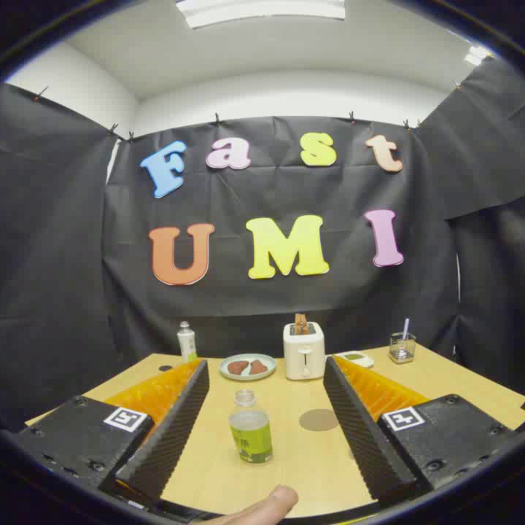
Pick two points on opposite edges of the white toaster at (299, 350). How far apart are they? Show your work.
Physical size ~ 11.9 cm
Edges: (284, 352), (324, 349)
Size in the image = sqrt((324 - 284)**2 + (352 - 349)**2) = 40 px
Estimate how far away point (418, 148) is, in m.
1.06
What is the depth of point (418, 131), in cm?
104.3
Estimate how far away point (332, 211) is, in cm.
104.2
